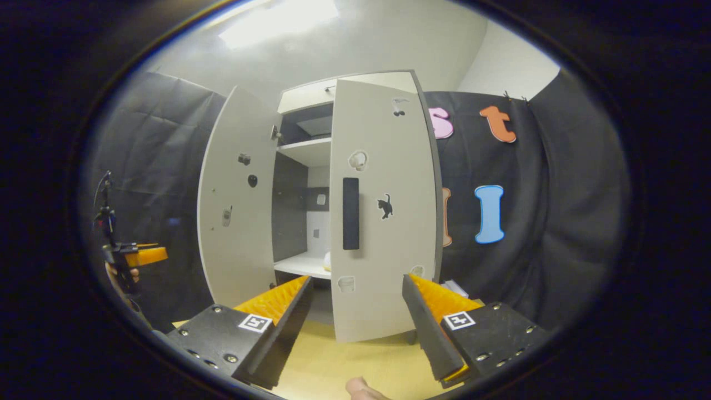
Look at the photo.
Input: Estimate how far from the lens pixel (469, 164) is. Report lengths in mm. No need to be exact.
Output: 756 millimeters
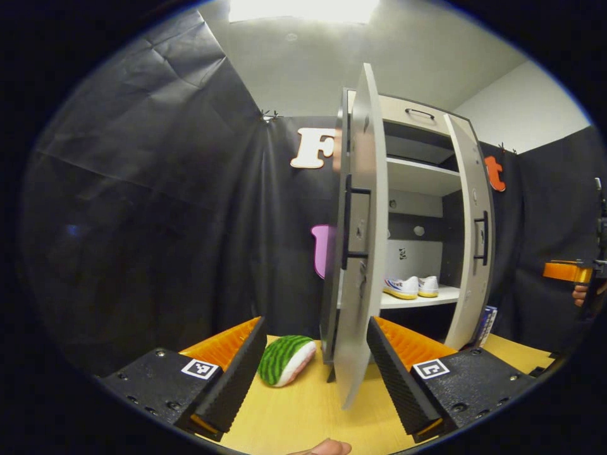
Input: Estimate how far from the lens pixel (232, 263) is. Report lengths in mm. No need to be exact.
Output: 789 millimeters
